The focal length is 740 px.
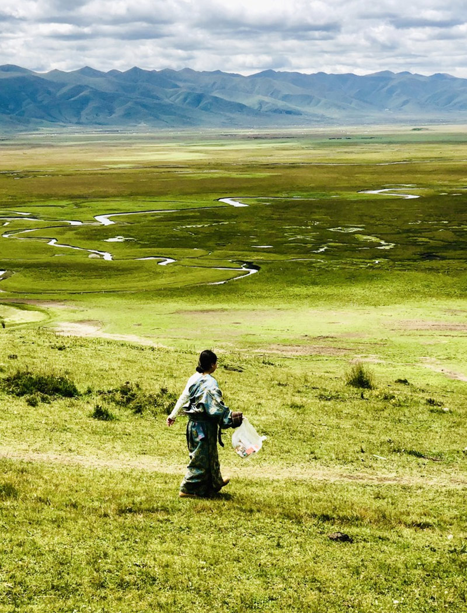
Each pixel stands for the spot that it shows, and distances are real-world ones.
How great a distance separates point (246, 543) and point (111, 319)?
119 ft

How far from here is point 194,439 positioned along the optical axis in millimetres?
14945

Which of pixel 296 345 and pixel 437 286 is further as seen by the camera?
pixel 437 286

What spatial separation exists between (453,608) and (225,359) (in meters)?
23.5

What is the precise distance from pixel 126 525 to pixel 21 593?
3050mm

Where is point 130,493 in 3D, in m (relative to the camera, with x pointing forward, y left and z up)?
(15.79, 2.19, -3.97)

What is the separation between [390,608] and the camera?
37.5 feet

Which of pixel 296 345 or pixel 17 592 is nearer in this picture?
pixel 17 592

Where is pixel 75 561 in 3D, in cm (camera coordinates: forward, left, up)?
(1223, 261, -420)

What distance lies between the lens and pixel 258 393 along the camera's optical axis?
1125 inches

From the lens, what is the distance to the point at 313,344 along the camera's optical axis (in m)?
41.8

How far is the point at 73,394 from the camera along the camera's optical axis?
2575cm

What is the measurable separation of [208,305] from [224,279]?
10912 mm

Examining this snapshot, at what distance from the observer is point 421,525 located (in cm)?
1523

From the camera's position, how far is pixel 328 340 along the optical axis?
140ft

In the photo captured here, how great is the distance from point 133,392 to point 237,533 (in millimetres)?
13031

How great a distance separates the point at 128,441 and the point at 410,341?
81.6ft

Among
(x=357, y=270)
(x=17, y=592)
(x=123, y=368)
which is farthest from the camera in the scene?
(x=357, y=270)

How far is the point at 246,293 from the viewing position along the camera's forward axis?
58344mm

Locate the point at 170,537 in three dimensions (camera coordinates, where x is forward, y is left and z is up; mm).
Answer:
(13500, 1153, -4203)

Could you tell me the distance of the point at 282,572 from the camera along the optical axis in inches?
489

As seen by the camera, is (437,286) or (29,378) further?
(437,286)

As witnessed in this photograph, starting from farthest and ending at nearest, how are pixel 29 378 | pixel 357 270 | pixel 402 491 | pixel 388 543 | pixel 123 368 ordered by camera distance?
pixel 357 270 > pixel 123 368 > pixel 29 378 > pixel 402 491 > pixel 388 543
